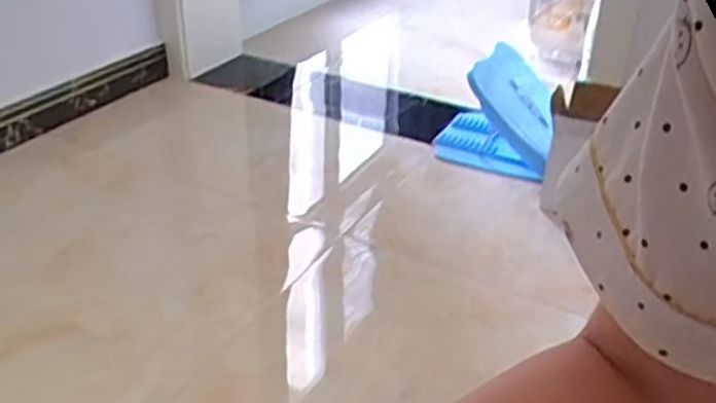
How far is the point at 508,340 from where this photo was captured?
45.13 inches

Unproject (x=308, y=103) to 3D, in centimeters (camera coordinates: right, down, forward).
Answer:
(-16.9, -33.4, 252.4)

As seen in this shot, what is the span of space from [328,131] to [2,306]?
1742 millimetres

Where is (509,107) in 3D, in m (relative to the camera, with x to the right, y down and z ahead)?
(0.329, -0.204, 1.613)

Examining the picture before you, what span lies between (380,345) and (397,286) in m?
0.14

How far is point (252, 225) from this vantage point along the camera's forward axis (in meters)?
1.43

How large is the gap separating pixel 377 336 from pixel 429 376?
0.11 metres

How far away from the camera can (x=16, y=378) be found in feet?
3.37

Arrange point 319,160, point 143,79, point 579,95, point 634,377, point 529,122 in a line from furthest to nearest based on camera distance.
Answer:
1. point 319,160
2. point 143,79
3. point 529,122
4. point 579,95
5. point 634,377

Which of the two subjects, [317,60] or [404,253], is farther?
[317,60]

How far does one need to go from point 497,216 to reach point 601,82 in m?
0.32

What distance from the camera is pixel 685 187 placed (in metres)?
0.30

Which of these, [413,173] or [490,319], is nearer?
[490,319]

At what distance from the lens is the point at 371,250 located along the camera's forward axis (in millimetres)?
1301

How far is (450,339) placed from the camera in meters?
1.15

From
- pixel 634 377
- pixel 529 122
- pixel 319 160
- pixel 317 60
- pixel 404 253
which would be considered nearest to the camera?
pixel 634 377

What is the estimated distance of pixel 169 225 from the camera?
1349mm

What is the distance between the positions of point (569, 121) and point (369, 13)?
1393 millimetres

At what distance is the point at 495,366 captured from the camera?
1.10 meters

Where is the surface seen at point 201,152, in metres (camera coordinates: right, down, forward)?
(-0.337, -0.105, 1.595)

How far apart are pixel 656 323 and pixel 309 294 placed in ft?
2.97

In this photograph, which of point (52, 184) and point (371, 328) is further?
point (52, 184)

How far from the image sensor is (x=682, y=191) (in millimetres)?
305
